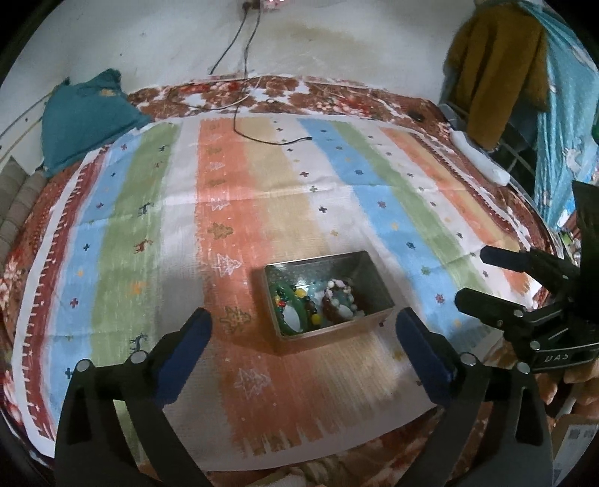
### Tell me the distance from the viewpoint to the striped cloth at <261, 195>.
~0.424 m

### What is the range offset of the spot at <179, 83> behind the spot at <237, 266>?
~0.391 m

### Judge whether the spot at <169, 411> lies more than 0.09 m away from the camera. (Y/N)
Y

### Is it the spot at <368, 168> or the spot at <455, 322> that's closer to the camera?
the spot at <455, 322>

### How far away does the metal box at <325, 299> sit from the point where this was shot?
~0.302 m

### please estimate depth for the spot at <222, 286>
~0.290 m

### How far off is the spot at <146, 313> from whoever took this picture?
~0.242 m

